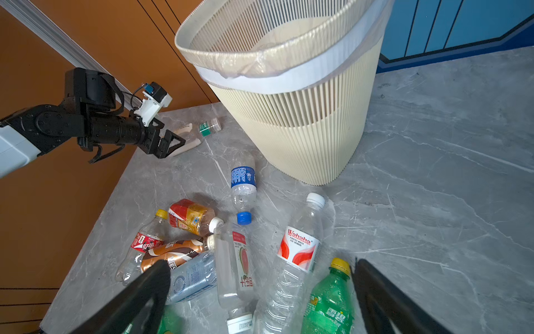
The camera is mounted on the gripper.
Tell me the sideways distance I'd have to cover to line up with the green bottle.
Right 97 mm.
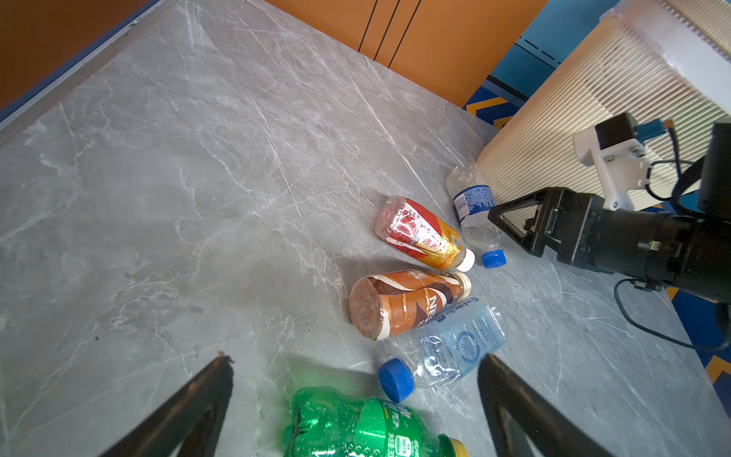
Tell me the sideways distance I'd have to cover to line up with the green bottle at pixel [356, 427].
Right 2 mm.
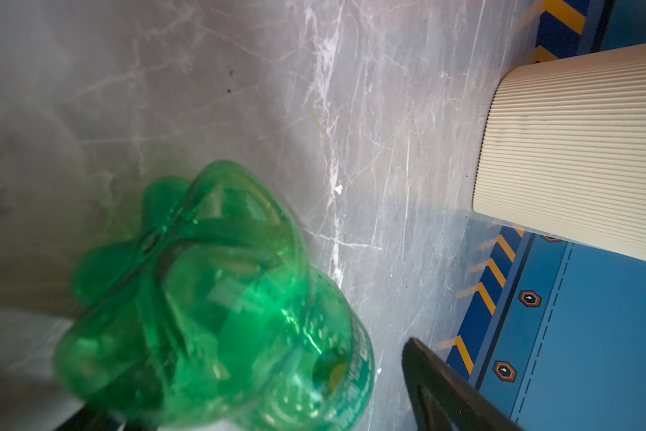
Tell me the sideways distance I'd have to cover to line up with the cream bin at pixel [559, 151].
Right 329 mm.
